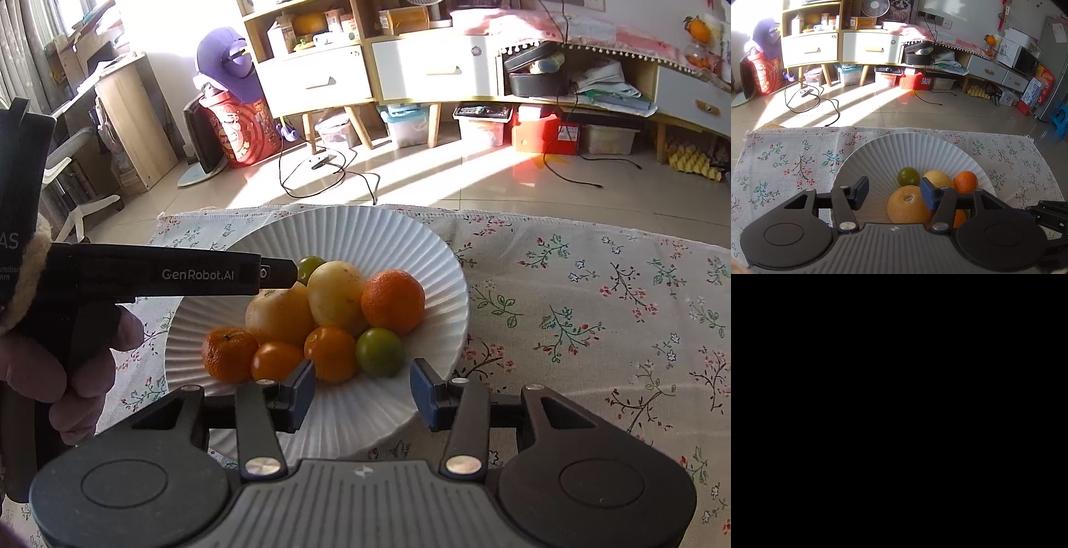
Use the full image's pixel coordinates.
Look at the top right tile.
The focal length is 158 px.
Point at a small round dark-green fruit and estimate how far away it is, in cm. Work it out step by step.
Location: (908, 176)
Edge pixels: (897, 177), (920, 176)
Span in pixels = √((920 − 897)² + (177 − 176)²) = 23 px
Actual span ≈ 2.8 cm
Depth = focal length × actual span ÷ span in pixels = 158 × 2.8 ÷ 23 = 19.2 cm
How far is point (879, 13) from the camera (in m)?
0.744
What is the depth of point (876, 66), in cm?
97.4
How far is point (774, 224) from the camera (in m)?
0.049
